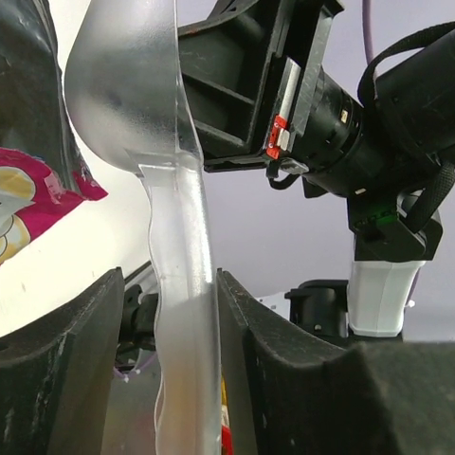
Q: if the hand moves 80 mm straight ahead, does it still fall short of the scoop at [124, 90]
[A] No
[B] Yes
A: A
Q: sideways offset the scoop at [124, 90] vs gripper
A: left by 1.4 cm
